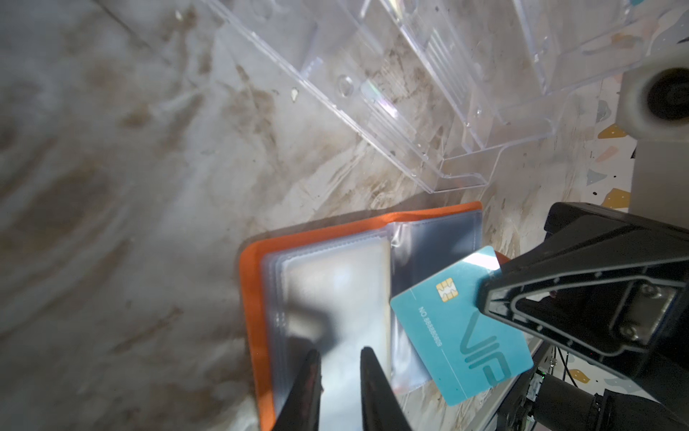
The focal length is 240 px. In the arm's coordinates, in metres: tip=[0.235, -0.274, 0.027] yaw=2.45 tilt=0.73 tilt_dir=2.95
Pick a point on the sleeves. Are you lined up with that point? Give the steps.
Sleeves: pixel (335, 291)
Where the gripper would land, going straight down: (323, 354)
Offset right in the picture ~ 0.006 m
Offset up in the picture ~ 0.024 m
Picture right, in the arm's axes = (cos(yaw), sin(yaw)) = (cos(2.45), sin(2.45)) = (-0.770, 0.638)
Picture up, in the arm's axes = (-sin(yaw), cos(yaw)) = (-0.638, -0.770)
Move = offset right * picture right + offset up * picture up = 0.006 * (-0.770, 0.638) + 0.024 * (-0.638, -0.770) = (-0.020, -0.015) m
Goal = tip + move = (0.235, -0.274) + (-0.020, -0.015) = (0.215, -0.289) m
Distance to move = sqrt((-0.020)**2 + (-0.015)**2) = 0.025 m
Lined up (within 0.02 m)? 0.025 >= 0.02, so no
